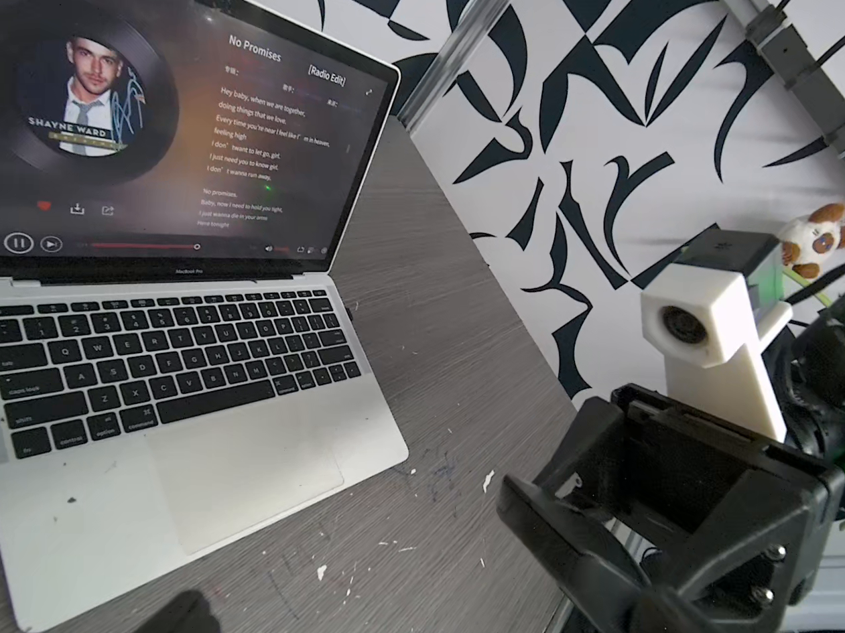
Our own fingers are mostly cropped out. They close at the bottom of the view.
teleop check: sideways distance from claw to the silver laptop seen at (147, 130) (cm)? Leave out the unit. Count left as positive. 17.8
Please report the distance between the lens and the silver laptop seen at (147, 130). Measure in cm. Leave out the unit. 29.7
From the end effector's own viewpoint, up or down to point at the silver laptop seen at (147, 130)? up
